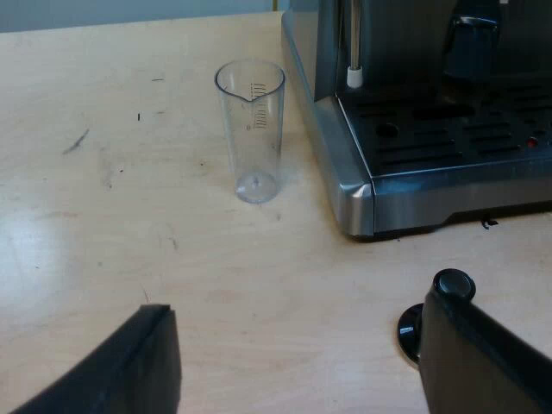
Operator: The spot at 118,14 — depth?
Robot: Approx. 851 mm
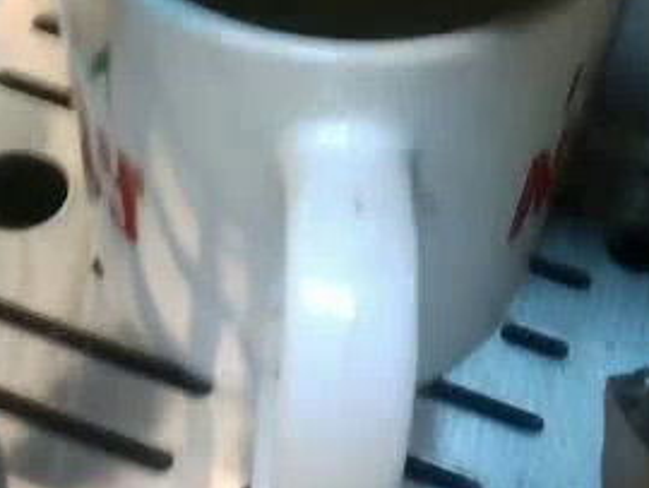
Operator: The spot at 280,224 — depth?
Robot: Approx. 199 mm
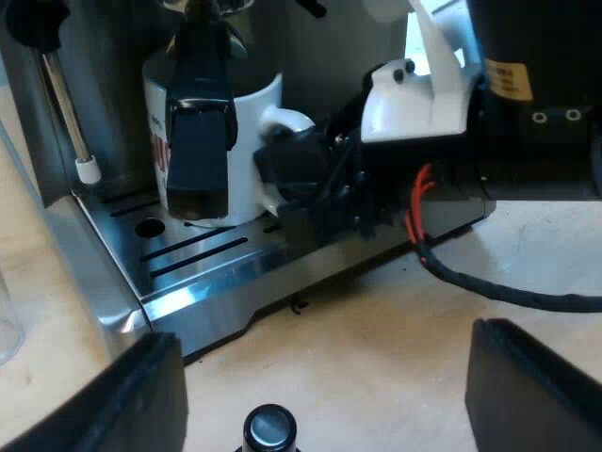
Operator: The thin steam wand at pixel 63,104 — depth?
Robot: Approx. 329 mm
